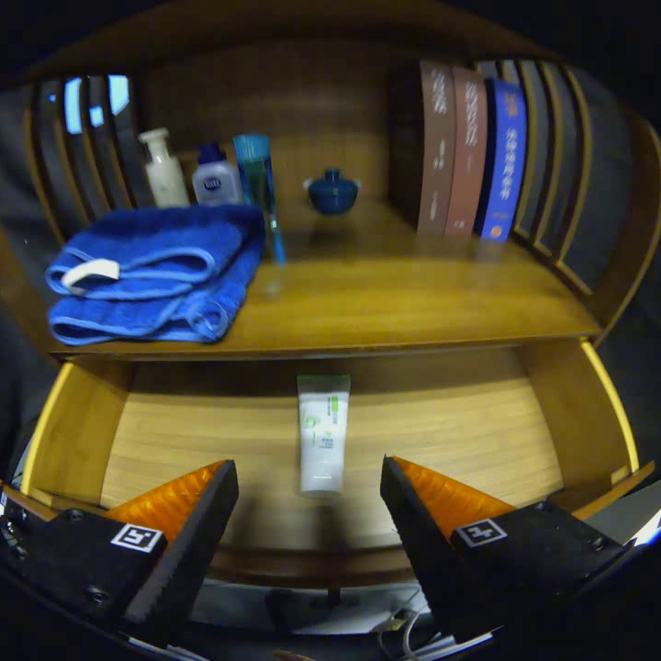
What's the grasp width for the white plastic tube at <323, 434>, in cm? 4.1 cm
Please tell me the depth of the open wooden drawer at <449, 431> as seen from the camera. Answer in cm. 25.3 cm
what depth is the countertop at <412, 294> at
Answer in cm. 23.3 cm
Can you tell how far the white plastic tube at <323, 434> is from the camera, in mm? 255 mm
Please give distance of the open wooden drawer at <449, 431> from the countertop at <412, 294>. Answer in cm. 15.2 cm
